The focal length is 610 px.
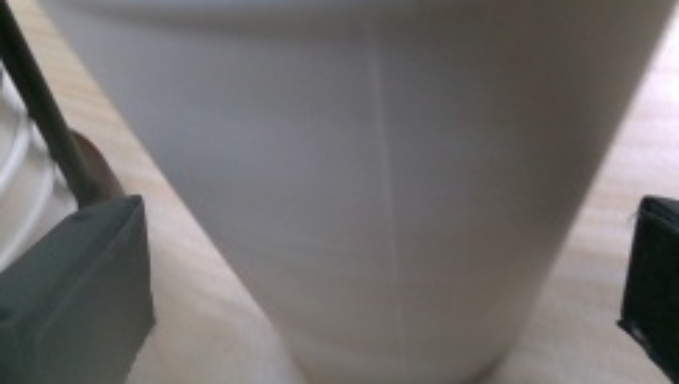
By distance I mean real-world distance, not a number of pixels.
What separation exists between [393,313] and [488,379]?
0.152ft

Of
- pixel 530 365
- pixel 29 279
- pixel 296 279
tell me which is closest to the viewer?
pixel 29 279

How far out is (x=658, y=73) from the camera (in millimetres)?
184

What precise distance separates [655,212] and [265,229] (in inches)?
2.13

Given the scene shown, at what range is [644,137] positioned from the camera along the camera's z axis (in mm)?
168

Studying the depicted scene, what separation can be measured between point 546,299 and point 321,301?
6.7 cm

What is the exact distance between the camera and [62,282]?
0.072 m

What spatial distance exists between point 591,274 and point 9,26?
13.9 cm

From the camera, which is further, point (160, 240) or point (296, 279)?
point (160, 240)

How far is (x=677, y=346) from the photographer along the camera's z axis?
81 millimetres

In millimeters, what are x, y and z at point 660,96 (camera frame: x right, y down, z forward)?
(94, -28, 178)

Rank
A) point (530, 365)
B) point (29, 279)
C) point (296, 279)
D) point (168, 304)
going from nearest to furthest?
point (29, 279), point (296, 279), point (530, 365), point (168, 304)

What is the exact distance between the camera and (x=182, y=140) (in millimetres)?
71

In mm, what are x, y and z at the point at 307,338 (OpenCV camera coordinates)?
(-6, 28, 114)

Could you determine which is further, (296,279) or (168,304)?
(168,304)

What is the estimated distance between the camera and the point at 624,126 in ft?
0.562

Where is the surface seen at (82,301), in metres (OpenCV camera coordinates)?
(-0.032, 0.013, 0.074)

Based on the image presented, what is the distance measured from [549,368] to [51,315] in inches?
4.00

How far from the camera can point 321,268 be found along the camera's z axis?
86 mm

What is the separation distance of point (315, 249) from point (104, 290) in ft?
0.093

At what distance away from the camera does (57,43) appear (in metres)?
0.237

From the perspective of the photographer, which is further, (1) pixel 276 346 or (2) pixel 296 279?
(1) pixel 276 346

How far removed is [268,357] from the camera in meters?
0.139
